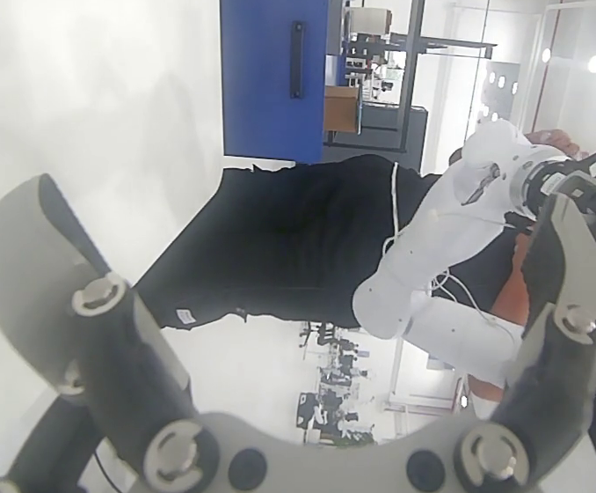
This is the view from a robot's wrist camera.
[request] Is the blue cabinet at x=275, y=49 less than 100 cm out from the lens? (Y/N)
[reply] Y
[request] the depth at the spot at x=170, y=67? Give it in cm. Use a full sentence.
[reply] The distance from the camera to the spot at x=170, y=67 is 48.1 cm.
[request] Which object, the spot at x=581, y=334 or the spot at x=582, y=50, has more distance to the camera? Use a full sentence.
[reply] When the spot at x=581, y=334 and the spot at x=582, y=50 are compared by camera distance, the farther is the spot at x=582, y=50.
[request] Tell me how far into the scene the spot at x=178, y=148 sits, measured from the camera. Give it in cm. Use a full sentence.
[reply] The spot at x=178, y=148 has a depth from the camera of 54.0 cm.
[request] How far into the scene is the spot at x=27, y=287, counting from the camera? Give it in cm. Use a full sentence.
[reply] In camera coordinates, the spot at x=27, y=287 has a depth of 8.2 cm.
